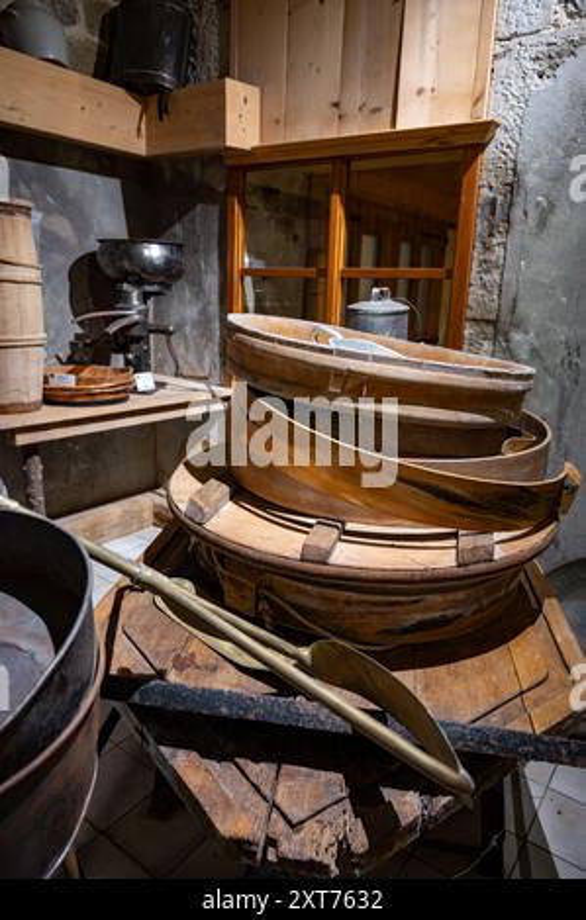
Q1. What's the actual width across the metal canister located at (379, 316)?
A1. 18 cm

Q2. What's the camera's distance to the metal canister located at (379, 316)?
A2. 196 cm

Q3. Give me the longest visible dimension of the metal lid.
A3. 17 cm

